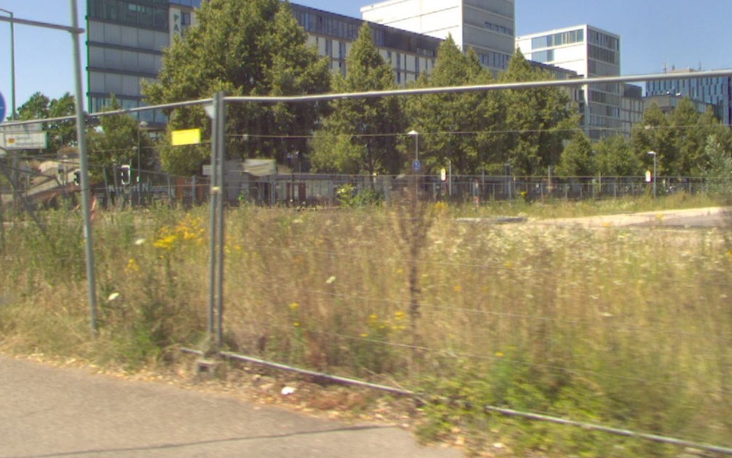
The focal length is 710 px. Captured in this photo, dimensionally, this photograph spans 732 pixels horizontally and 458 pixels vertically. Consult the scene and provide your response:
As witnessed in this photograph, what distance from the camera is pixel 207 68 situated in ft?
126

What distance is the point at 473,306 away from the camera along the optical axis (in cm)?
504

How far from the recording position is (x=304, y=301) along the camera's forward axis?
4.77 metres

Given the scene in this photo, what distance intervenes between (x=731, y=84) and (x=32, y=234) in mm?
7532

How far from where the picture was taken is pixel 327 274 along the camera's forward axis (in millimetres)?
5012

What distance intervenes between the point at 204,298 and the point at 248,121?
31.5m

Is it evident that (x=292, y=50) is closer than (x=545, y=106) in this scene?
Yes

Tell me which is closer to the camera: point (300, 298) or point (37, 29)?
point (300, 298)

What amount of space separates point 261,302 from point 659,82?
2.81 m

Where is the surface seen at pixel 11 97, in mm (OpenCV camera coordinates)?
(-16234, -5820, 32012)

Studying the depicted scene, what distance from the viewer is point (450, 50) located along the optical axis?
178 feet

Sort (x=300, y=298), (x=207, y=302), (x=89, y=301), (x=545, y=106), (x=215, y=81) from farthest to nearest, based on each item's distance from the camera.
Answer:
(x=545, y=106)
(x=215, y=81)
(x=89, y=301)
(x=207, y=302)
(x=300, y=298)

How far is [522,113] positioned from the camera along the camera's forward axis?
2259 inches

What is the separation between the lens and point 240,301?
5.22 metres

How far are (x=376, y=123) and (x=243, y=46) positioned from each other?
47.7 ft

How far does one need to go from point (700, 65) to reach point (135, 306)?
4471 millimetres

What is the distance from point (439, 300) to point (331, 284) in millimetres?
859

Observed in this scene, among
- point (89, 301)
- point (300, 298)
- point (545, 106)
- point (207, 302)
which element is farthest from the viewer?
point (545, 106)

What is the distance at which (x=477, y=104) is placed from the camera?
51248 mm

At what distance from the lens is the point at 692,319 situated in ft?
17.8

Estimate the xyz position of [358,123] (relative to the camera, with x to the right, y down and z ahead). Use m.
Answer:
(-0.51, -6.69, 46.38)

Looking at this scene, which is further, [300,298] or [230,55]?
[230,55]

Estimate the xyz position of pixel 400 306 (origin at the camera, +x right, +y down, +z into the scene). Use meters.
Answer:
(0.26, 0.57, 5.43)
